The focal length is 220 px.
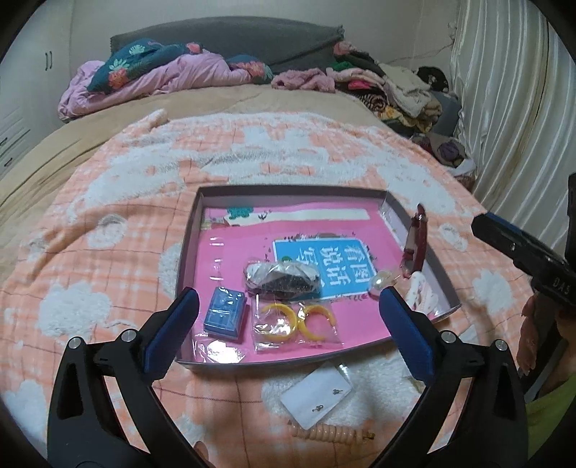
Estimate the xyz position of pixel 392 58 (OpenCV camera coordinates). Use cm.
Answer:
(104.0, -168.0, 151.4)

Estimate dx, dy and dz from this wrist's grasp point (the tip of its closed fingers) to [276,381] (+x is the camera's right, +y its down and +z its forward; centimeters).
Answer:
(-1.0, 10.1, 3.4)

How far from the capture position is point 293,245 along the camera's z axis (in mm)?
274

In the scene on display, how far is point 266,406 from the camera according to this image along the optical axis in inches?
5.79

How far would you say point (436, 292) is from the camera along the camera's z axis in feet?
0.77

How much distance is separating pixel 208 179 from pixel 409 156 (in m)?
0.59

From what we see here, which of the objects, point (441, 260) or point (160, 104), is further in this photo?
point (160, 104)

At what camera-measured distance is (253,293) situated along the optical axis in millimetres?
212

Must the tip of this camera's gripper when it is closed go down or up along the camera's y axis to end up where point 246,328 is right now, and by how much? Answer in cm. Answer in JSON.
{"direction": "down", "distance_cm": 5.9}

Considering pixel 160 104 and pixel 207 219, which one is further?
pixel 160 104

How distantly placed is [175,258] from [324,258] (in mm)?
180

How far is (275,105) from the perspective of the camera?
82.4cm

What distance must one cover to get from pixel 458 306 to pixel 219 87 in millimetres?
1456

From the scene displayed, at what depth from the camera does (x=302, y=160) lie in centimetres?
45.5

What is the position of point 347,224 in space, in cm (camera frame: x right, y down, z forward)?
(8.9, -0.8, 32.2)

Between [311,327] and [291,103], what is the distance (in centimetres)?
94.7

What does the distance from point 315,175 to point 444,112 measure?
5.765ft

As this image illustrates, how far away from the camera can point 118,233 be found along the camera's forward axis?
0.25 meters

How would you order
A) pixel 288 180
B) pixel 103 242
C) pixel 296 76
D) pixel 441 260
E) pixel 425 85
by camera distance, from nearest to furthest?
pixel 103 242 < pixel 441 260 < pixel 288 180 < pixel 296 76 < pixel 425 85

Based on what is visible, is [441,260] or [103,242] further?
[441,260]

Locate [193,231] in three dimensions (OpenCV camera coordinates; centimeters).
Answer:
(-11.1, 0.2, 24.7)

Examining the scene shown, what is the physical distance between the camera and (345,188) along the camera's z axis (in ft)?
1.09

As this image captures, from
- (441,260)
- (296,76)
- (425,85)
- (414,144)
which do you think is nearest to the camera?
(441,260)

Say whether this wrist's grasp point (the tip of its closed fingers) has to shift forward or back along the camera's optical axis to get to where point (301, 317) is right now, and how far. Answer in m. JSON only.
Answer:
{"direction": "forward", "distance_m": 0.068}

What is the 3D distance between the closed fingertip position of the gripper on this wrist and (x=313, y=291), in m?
0.11

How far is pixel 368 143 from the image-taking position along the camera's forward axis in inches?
24.17

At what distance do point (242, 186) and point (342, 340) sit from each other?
0.23 m
